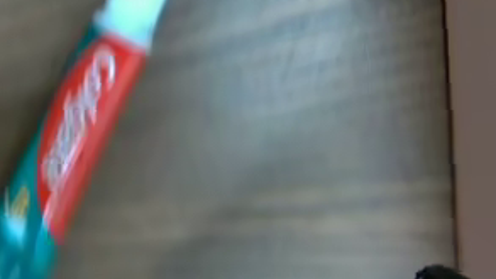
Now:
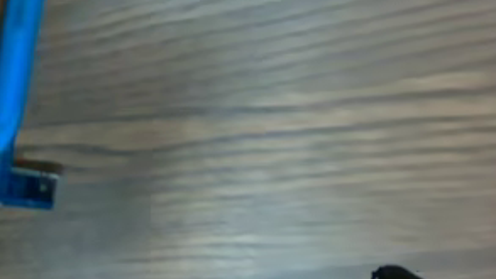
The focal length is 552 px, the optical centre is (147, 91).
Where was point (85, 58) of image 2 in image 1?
out of view
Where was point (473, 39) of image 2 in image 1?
[303, 156]
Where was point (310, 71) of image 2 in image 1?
[140, 186]
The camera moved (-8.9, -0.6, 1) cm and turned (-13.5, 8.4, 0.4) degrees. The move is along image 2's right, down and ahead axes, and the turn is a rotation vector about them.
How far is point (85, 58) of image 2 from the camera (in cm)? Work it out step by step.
Match in image 1: out of view, so can't triangulate
Estimated depth ≈ 18.3 cm
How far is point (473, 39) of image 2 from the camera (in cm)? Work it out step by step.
Match in image 1: (303, 156)
Lens distortion: small
With the camera's turn undone = (303, 156) rotated by (13.5, -8.4, -0.4) degrees = (218, 24)
Parallax in x = 218 - 473 = -255 px
Pixels from centre = 218 - 147 = 71 px
Depth = (focal length × move right - pixels from centre × move ahead) / parallax = (552 × (-8.9) - 71 × 1) / (-255) = (-4912.8 - 71) / (-255) = -4983.8 / (-255) = 19.5 cm
